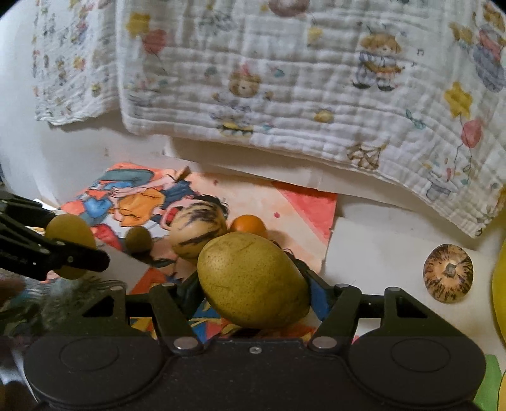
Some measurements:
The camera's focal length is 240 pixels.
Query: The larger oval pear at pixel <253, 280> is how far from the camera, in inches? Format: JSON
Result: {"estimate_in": 4.2}
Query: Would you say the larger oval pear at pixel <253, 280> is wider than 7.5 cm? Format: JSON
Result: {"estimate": false}
